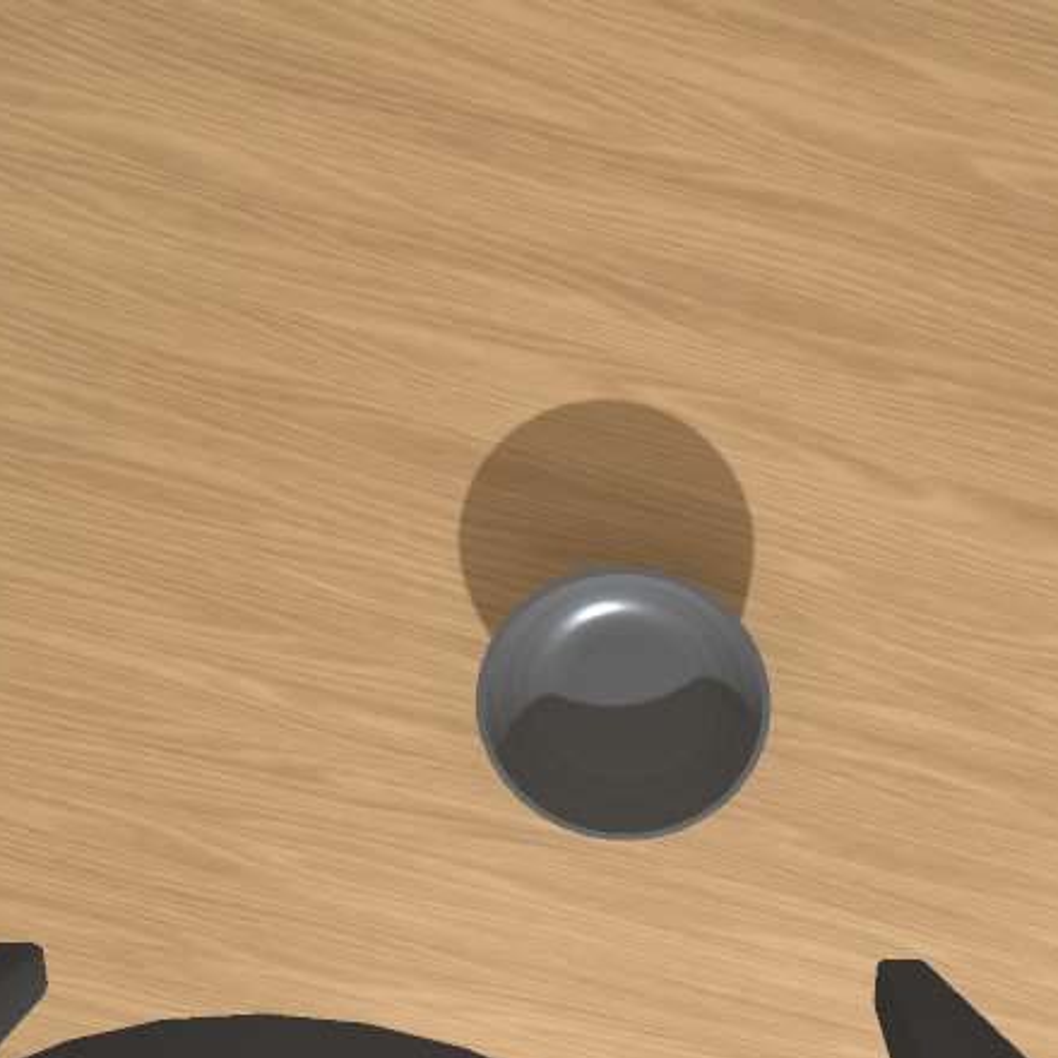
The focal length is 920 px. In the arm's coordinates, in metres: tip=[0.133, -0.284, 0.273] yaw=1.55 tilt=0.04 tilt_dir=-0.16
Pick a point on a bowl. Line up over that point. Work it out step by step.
Bowl: pixel (623, 703)
Spot straight below the gripper: (591, 572)
Error right in the image ~ 0.012 m
Error up in the image ~ -0.057 m
Image right, in the arm's axes = (cos(yaw), sin(yaw)) = (cos(1.55), sin(1.55)) = (0.021, 1.000)
Image up, in the arm's axes = (-sin(yaw), cos(yaw)) = (-1.000, 0.021)
Move = error right * image right + error up * image up = 0.012 * (0.021, 1.000) + (-0.057) * (-1.000, 0.021) = (0.057, 0.011) m
New position = tip + move = (0.133, -0.284) + (0.057, 0.011) = (0.190, -0.273) m
Distance to move = sqrt(0.057**2 + 0.011**2) = 0.058 m
Lined up before the move (within 0.02 m)? 0.058 >= 0.02, so no
